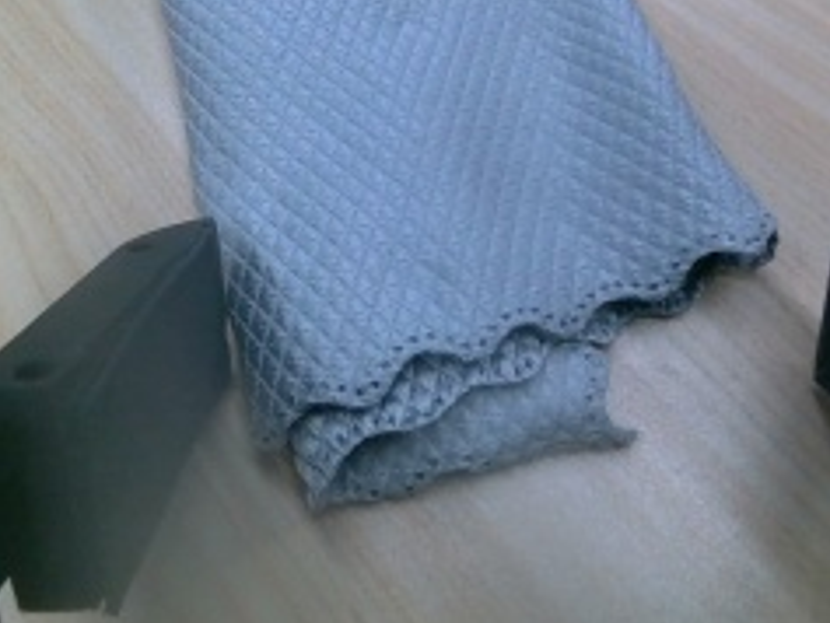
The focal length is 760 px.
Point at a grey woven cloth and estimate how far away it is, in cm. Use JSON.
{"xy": [474, 190], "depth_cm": 9.3}
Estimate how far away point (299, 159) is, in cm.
9.5
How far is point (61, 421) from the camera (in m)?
0.058
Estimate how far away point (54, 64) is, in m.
0.129
